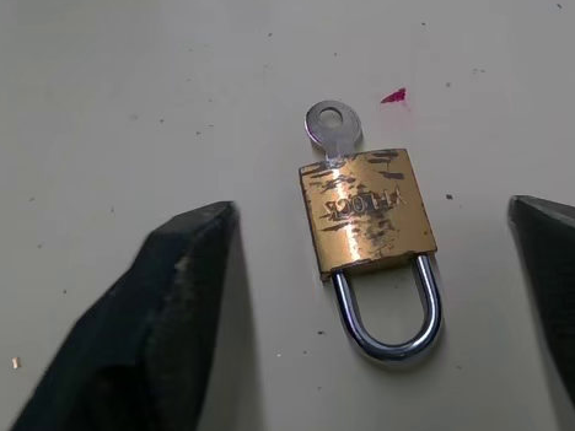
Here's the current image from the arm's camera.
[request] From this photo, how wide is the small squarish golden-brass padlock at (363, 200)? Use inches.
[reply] 0.9 inches
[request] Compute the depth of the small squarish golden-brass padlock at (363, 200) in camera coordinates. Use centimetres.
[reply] 9.9 centimetres
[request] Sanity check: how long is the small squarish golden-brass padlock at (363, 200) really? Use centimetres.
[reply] 5.8 centimetres
